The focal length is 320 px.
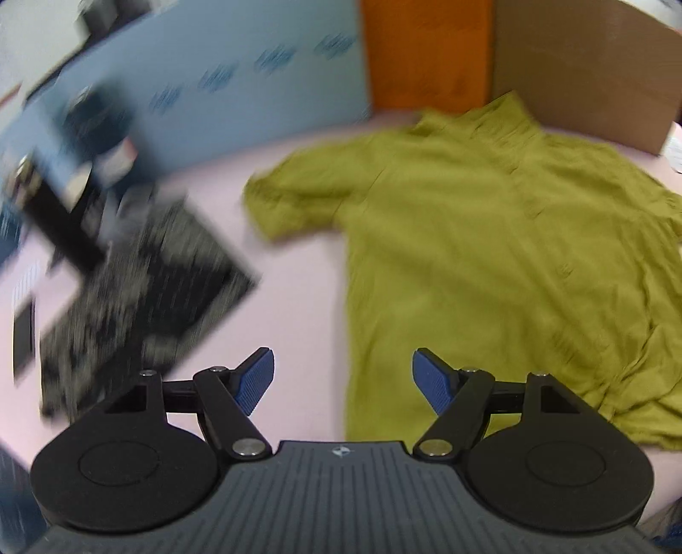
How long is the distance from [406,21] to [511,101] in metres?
0.211

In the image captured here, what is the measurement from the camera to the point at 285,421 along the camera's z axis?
0.242m

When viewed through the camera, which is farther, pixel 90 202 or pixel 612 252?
pixel 90 202

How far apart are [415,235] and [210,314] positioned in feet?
0.732

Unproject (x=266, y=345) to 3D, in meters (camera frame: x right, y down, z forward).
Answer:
(-0.073, 0.058, 0.285)

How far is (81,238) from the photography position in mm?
328

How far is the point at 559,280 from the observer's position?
26.8cm

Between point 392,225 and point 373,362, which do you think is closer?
point 373,362

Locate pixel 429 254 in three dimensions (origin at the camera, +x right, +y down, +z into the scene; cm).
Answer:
(8.1, -2.7, 29.8)

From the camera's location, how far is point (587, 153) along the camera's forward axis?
1.101 feet

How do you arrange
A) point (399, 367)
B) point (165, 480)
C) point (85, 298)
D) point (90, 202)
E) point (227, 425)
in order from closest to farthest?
point (165, 480)
point (227, 425)
point (399, 367)
point (85, 298)
point (90, 202)

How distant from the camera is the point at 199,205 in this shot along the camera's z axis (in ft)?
1.373

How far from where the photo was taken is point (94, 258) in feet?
1.161

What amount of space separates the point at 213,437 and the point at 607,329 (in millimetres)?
329

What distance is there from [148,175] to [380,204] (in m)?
0.413

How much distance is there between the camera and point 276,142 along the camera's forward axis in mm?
476

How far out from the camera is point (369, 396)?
245 millimetres

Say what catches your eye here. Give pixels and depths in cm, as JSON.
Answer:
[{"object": "pink table", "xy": [294, 307], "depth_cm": 30.5}, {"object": "blue panel", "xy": [239, 98], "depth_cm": 39.7}, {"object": "folded dark patterned garment", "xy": [141, 298], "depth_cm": 31.5}, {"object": "green shirt", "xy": [490, 256], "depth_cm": 28.6}]
